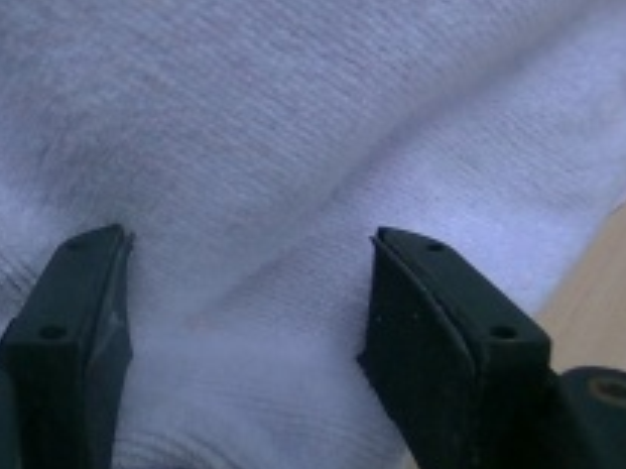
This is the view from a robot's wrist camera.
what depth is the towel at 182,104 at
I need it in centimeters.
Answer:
9
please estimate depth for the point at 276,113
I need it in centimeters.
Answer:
9
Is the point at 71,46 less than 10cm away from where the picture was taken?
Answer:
yep
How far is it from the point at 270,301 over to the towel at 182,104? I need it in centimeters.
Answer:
3
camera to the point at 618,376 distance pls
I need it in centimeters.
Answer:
7
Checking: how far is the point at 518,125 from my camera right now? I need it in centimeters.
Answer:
13
